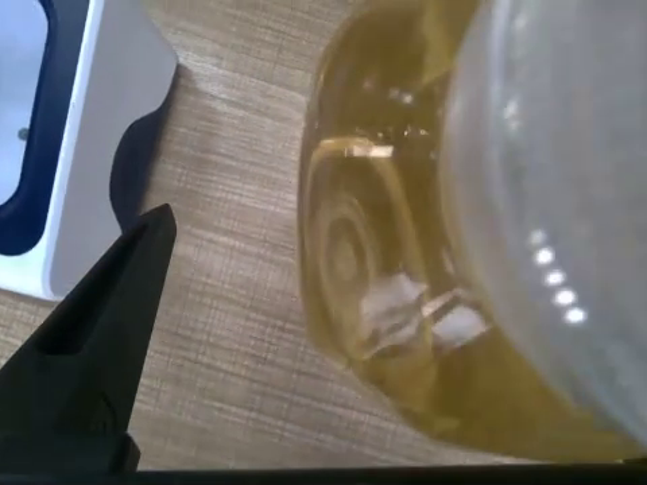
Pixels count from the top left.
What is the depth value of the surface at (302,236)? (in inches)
about 7.2 in

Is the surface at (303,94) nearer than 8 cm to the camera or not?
nope

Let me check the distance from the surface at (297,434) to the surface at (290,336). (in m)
about 0.039 m

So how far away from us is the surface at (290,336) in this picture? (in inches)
about 7.1 in

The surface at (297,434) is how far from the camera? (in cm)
about 17.6 cm

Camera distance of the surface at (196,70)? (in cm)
about 18.6 cm

